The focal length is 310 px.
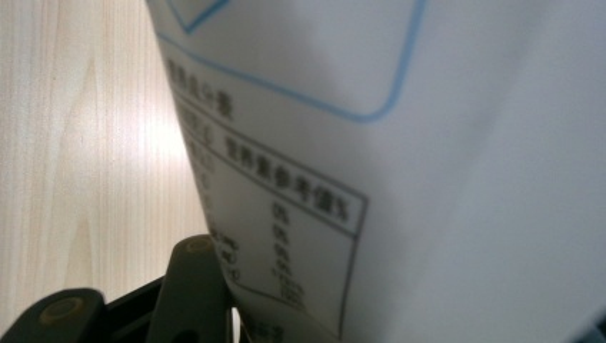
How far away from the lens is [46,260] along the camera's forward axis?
14.1 cm

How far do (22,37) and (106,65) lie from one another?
1.97 inches

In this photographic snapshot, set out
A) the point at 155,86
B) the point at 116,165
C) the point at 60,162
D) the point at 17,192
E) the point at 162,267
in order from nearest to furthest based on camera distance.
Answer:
the point at 17,192, the point at 60,162, the point at 116,165, the point at 155,86, the point at 162,267

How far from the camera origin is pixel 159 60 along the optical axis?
9.07 inches

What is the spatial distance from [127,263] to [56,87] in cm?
11.8

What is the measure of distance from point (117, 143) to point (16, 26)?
77 millimetres

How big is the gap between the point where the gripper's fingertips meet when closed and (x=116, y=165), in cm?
14.5

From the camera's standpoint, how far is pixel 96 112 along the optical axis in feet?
0.55

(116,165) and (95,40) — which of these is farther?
(116,165)

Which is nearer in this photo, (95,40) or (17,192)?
(17,192)

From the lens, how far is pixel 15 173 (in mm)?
125

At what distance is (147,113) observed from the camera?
22.0 centimetres

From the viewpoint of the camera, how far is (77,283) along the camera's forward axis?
16.1 centimetres

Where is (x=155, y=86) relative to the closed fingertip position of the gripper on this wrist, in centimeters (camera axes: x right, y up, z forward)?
(-11.7, 7.1, 11.4)

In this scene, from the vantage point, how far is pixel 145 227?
0.22 meters

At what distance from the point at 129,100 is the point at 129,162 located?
0.04 metres

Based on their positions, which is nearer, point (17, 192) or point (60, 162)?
point (17, 192)

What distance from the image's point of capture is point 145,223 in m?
0.22

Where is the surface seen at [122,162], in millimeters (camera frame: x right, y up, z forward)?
(-113, 6, 194)

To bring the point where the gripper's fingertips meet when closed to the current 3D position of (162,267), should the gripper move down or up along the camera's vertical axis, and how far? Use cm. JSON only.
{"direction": "down", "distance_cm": 7.0}

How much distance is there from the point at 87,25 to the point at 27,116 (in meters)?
0.06

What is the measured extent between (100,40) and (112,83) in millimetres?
23

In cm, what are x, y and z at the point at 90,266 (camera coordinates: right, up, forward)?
(-11.6, -5.2, 17.0)

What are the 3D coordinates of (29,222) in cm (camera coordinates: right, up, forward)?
(-11.7, -2.1, 13.2)

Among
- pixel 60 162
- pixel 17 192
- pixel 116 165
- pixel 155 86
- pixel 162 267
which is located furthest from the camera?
pixel 162 267

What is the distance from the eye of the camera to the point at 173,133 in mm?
261
